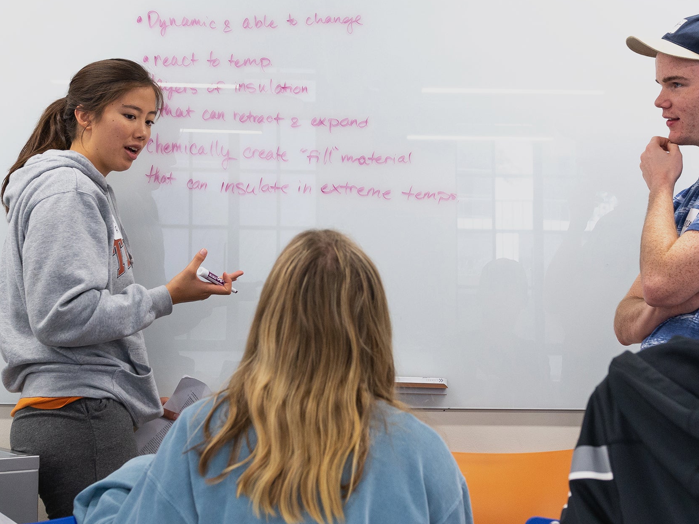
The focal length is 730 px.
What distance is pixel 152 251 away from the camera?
2.26m

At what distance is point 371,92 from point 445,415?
1014 millimetres

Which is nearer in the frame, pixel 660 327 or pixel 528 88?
pixel 660 327

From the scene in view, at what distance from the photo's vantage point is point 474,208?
2270 millimetres

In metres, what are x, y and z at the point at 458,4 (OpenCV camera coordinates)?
(0.33, -0.79, 2.29)

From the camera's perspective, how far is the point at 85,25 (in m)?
2.27

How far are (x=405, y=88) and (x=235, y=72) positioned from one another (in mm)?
528

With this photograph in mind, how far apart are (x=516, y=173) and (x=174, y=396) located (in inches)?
48.5

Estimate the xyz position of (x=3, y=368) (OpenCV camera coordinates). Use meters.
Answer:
(-1.02, 0.31, 2.11)

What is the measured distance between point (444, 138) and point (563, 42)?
468 millimetres

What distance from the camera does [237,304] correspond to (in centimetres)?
227

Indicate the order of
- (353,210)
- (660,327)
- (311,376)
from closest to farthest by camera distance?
(311,376)
(660,327)
(353,210)

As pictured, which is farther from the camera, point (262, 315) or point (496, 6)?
point (496, 6)

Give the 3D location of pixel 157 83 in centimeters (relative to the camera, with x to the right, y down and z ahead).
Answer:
(-59, -55, 227)

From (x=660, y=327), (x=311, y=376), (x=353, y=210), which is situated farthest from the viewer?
(x=353, y=210)

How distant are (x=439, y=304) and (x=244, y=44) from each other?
1.00 meters

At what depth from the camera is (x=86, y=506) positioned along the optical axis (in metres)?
1.16

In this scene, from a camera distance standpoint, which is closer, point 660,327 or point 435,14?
point 660,327

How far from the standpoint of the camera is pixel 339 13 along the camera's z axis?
2279 millimetres

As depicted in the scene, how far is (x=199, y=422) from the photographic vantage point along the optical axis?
1.04 metres

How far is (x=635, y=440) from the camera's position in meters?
0.81

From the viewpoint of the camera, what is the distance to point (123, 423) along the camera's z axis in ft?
5.99

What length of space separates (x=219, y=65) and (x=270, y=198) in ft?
1.45
